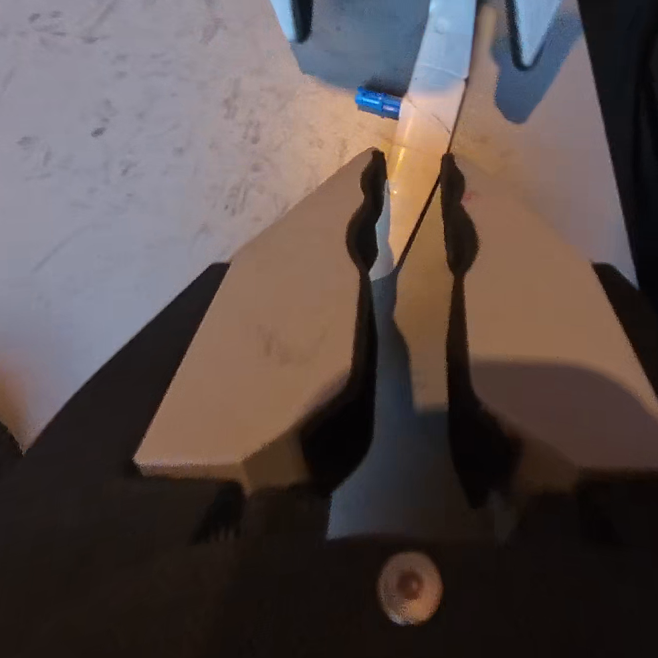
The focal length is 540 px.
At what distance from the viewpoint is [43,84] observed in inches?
6.36

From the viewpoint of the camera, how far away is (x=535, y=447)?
0.067 meters

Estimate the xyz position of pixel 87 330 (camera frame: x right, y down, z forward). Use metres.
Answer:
(-0.064, -0.003, 0.166)

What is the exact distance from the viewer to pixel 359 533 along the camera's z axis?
15.8 cm

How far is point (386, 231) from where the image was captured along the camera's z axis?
14.8cm

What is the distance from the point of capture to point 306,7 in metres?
0.129

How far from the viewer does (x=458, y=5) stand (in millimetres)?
134

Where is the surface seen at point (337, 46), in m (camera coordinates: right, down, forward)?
(0.003, -0.084, 0.146)

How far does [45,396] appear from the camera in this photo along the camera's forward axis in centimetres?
16.9

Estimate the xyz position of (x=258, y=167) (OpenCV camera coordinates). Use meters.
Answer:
(-0.019, -0.048, 0.154)

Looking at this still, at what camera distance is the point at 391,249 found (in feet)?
0.487

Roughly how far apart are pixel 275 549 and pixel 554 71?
140 millimetres

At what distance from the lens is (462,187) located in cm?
10.9

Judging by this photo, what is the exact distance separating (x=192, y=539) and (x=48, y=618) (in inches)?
0.52
